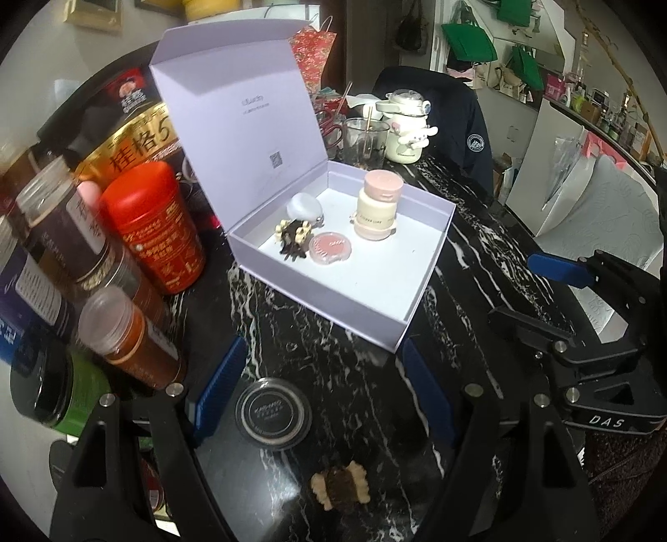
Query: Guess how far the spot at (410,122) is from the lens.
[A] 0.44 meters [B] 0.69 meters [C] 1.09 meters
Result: A
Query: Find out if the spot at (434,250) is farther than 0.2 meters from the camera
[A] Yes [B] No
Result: A
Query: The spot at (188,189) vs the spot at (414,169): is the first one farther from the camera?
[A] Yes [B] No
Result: B
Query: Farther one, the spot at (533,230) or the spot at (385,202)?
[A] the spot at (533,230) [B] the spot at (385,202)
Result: A
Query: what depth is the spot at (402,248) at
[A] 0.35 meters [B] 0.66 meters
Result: A
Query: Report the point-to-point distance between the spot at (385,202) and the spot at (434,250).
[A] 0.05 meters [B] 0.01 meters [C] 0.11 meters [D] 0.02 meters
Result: C
